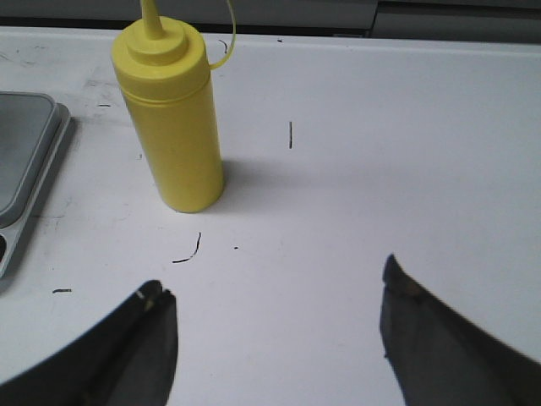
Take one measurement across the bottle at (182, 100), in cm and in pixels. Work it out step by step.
Real size ~ 5.9 cm
Edge pixels: (132, 119), (212, 90)
Size in pixels = sqrt((212 - 132)**2 + (119 - 90)**2) = 85 px
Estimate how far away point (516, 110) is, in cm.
47.4
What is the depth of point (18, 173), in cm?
37.0
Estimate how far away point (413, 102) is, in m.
0.48
